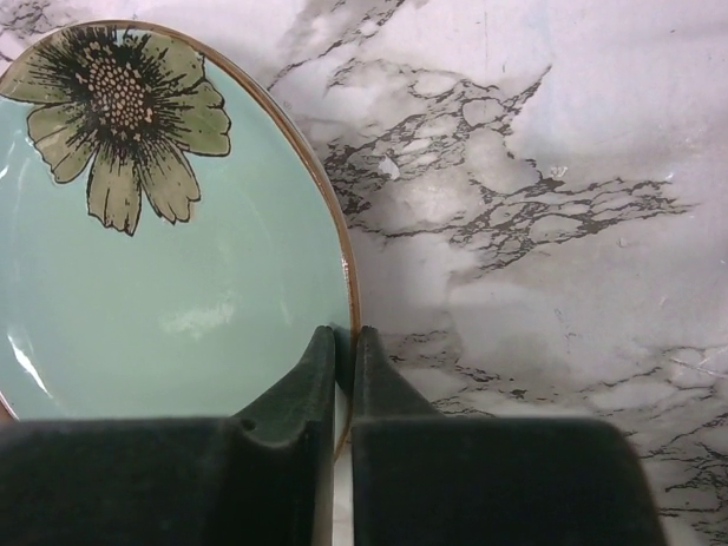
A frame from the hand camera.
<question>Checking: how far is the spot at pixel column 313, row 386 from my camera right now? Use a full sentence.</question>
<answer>Looking through the camera, the spot at pixel column 313, row 386 is about 96 mm away.</answer>
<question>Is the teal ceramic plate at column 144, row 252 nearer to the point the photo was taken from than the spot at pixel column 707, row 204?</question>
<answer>no</answer>
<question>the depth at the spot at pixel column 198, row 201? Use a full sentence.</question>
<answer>Along the camera's viewing axis, the spot at pixel column 198, row 201 is 173 mm out.</answer>
